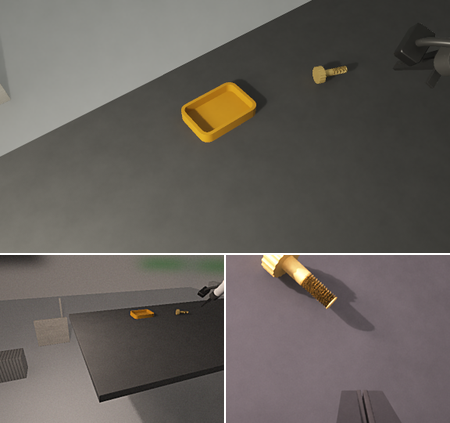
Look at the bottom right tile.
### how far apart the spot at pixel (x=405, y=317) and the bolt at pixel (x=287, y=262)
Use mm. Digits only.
161

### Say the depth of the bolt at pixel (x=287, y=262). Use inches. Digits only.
7.3

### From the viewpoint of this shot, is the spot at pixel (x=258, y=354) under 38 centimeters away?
yes

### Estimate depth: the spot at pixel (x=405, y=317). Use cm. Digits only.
26.4

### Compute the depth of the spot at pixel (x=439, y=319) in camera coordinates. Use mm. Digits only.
293

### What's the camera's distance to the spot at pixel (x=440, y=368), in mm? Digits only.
256

